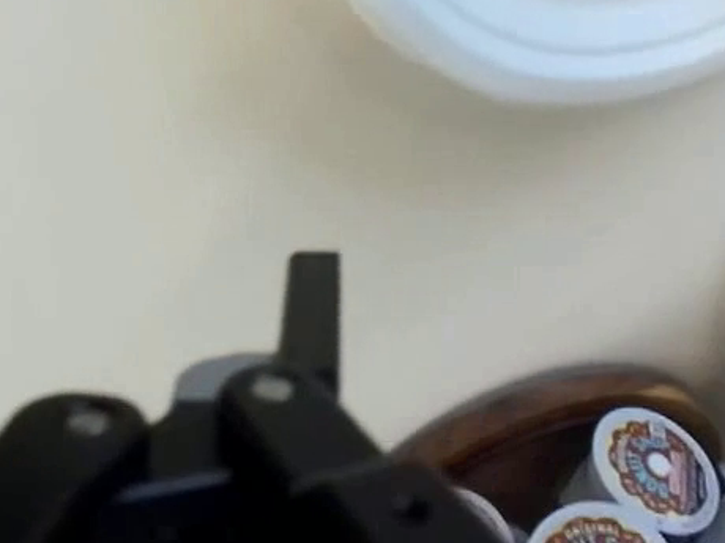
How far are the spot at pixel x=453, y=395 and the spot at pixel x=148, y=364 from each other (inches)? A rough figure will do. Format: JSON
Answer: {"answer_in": 5}
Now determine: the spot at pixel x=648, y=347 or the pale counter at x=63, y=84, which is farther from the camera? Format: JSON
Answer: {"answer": "spot at pixel x=648, y=347"}
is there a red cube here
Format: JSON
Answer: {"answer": false}
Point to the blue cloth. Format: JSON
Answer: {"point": null}
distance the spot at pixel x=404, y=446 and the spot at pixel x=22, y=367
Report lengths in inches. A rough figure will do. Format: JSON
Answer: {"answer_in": 6}
